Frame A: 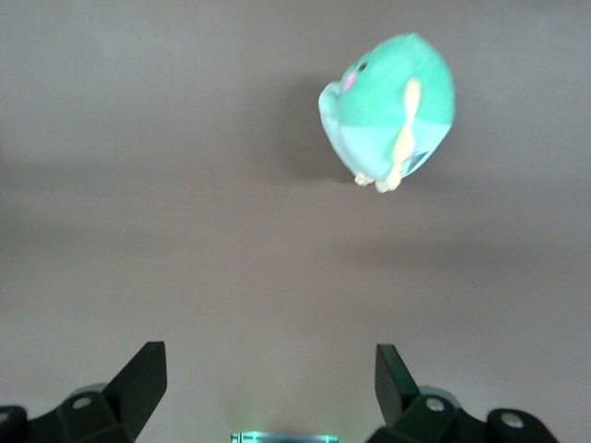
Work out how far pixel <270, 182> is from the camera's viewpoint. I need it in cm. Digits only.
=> 49.0
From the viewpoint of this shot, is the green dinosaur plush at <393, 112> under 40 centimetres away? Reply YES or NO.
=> YES
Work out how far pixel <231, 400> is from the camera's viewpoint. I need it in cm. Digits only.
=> 60.7
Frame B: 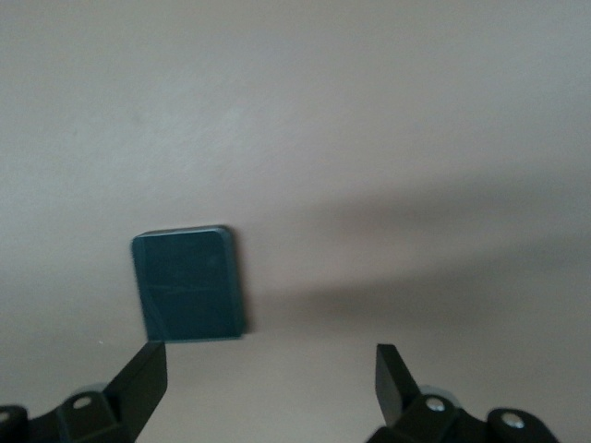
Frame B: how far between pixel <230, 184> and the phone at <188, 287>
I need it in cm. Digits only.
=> 8.0
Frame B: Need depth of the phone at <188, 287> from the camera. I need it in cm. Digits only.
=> 25.8
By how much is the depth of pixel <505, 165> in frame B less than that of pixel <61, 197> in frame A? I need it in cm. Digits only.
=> 26.4
